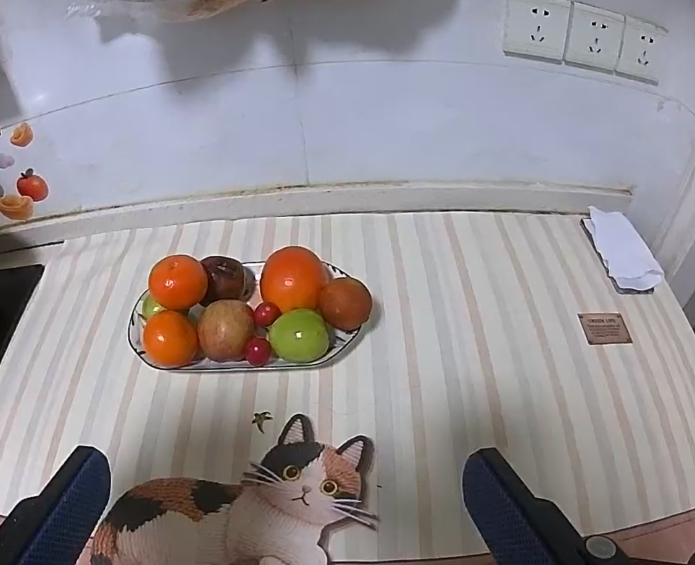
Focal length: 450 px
**Question:** Quick one: depth of point (503, 436)?
**Answer:** Point (503, 436) has a depth from the camera of 416 mm.

**Question:** Quick one: depth of point (409, 497)?
**Answer:** Point (409, 497) has a depth from the camera of 375 mm.

**Question:** Quick one: depth of point (114, 135)?
**Answer:** Point (114, 135) has a depth from the camera of 541 mm.

